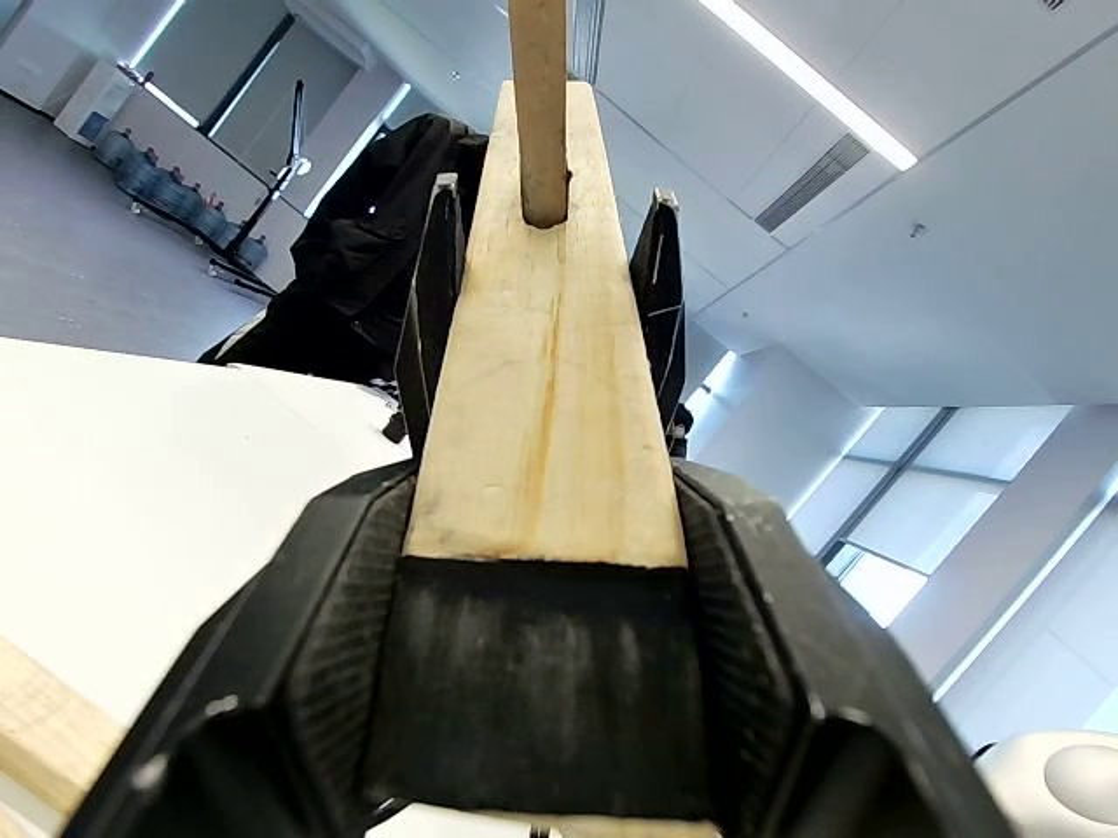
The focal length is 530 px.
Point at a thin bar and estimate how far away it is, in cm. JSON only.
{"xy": [537, 105], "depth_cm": 11.6}
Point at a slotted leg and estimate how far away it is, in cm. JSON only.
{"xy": [540, 400], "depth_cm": 9.3}
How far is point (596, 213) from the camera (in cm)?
12.9
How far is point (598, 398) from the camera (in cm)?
9.3
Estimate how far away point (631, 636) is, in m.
0.069
